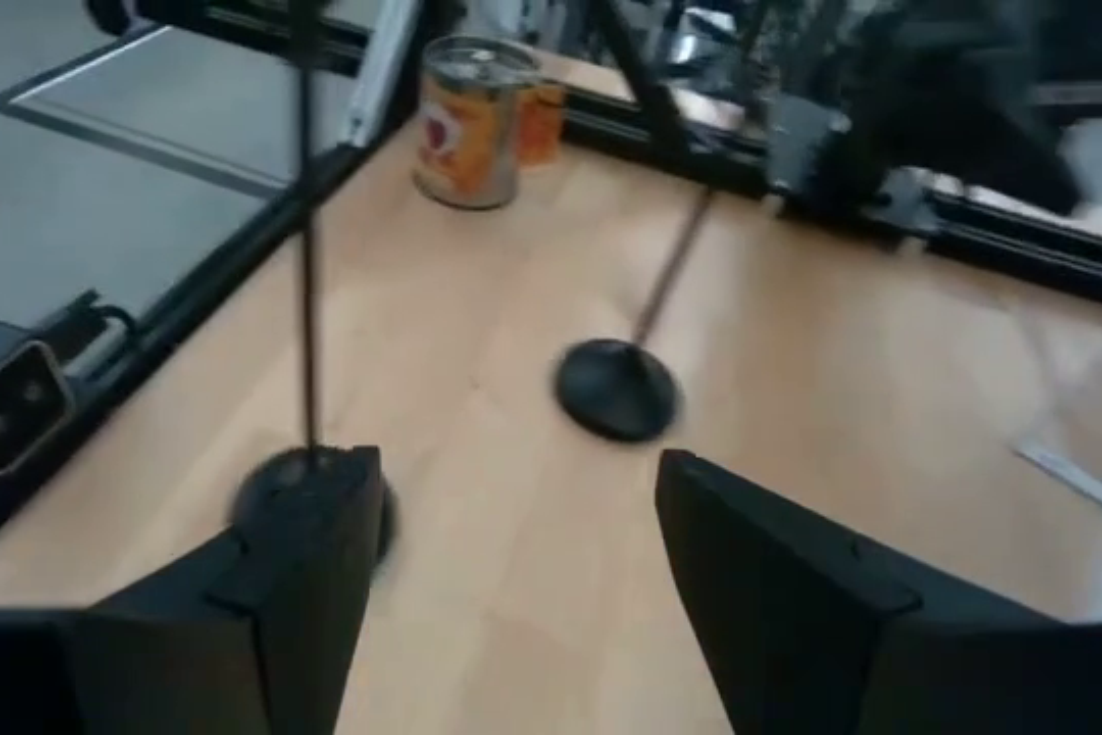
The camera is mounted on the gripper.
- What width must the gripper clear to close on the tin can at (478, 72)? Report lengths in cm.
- 7 cm
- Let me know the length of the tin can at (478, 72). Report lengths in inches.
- 4 in
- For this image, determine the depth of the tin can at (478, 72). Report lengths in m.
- 0.41 m
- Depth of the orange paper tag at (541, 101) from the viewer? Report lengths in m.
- 0.41 m
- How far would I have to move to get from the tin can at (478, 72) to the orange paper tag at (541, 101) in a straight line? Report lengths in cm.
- 4 cm
